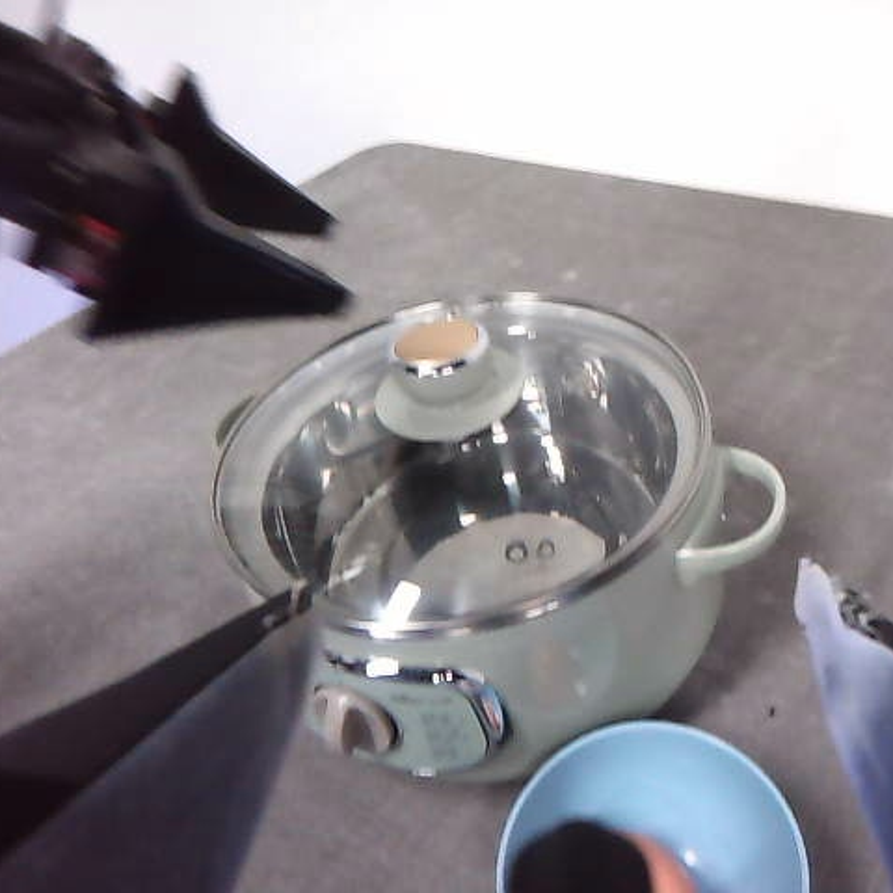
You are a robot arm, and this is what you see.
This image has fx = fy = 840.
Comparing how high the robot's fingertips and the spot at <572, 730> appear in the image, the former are higher.
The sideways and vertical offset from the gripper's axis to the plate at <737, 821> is 7.4 centimetres to the right and 21.2 centimetres down.
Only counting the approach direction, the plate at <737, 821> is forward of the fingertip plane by 16.5 centimetres.
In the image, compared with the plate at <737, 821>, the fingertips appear higher.
